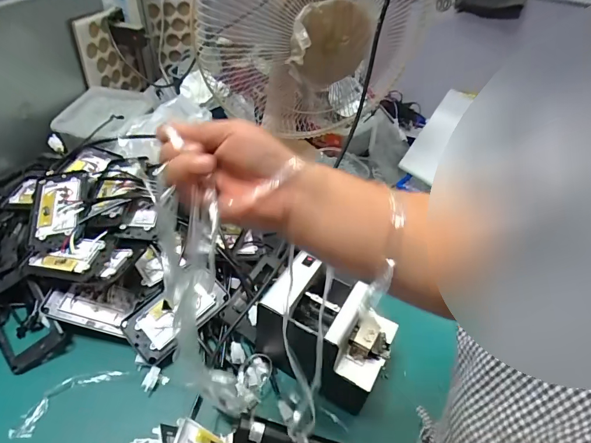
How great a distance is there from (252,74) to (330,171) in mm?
807

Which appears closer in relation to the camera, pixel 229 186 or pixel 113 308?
pixel 229 186

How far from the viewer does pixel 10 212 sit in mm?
725

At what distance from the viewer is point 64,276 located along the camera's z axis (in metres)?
0.600

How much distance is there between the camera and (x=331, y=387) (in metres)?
0.568

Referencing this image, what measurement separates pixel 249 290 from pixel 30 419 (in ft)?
1.148

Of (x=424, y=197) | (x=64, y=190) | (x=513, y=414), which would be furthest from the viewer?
(x=64, y=190)

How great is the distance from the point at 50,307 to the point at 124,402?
19.6cm

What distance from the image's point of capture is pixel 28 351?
58.5 cm

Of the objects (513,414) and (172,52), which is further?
(172,52)

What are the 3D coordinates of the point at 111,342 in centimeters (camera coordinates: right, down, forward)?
(-29.2, 19.2, 60.7)

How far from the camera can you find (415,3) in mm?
623

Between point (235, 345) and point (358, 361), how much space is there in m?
0.197

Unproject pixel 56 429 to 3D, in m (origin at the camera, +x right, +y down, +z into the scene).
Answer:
(-0.327, 0.285, 0.525)

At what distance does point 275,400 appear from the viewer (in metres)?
0.564

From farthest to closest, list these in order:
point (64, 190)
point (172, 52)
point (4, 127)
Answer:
point (172, 52)
point (4, 127)
point (64, 190)

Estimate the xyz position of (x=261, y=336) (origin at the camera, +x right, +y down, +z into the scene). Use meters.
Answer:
(-0.053, 0.181, 0.602)

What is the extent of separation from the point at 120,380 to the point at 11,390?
14.8 centimetres

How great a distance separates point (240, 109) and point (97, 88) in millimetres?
402

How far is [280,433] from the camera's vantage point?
507mm

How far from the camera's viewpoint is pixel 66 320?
59.8 cm

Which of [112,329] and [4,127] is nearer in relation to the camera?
[112,329]

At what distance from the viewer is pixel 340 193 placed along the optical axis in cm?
30.5
